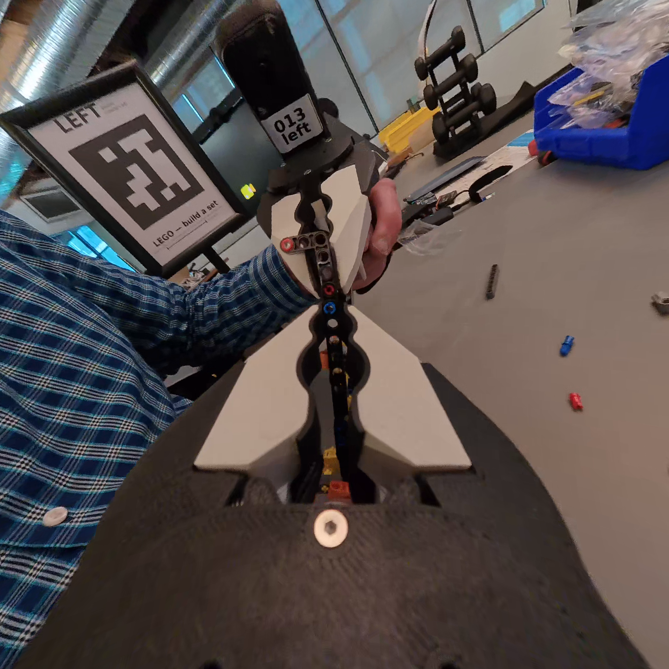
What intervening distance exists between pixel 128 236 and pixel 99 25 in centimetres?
348.1

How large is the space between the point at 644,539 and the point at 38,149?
802 mm

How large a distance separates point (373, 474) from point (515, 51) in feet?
18.223

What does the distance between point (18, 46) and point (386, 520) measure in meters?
4.670

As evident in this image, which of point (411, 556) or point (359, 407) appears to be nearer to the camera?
point (411, 556)

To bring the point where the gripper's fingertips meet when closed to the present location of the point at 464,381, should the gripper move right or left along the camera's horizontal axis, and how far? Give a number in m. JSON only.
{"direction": "right", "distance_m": 0.114}

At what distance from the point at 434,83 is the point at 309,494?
3.975ft

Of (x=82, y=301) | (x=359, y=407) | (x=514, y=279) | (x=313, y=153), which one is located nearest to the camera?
(x=359, y=407)

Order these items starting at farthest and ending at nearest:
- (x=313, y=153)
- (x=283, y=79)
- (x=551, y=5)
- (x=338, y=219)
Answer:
(x=551, y=5), (x=313, y=153), (x=283, y=79), (x=338, y=219)

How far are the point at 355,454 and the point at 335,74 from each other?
17.330 ft

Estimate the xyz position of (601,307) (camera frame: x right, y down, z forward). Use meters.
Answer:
(0.215, -0.022, 0.226)

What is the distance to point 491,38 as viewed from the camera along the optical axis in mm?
3590

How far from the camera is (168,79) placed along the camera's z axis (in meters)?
3.557

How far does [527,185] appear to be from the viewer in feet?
1.491

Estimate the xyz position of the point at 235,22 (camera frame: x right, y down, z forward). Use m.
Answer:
(-0.056, -0.177, 0.159)

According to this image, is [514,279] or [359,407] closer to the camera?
[359,407]

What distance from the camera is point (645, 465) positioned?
0.147 meters

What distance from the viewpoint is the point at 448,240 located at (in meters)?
0.470

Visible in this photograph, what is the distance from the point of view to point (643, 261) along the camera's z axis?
23.5 cm

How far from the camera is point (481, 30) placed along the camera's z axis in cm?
355.8

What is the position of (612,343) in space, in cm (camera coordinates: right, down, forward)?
(19.9, 0.6, 20.1)

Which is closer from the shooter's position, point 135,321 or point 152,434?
point 152,434

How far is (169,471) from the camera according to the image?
0.062 metres

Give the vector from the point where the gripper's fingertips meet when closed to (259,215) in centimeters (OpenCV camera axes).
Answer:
(-5.5, -7.2, 5.3)

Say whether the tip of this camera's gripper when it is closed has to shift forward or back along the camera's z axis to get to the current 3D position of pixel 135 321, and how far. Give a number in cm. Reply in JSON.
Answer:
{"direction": "forward", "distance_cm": 19.6}

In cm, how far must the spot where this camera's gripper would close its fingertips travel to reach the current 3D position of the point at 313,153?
13.9

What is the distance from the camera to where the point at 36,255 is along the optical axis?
0.886ft
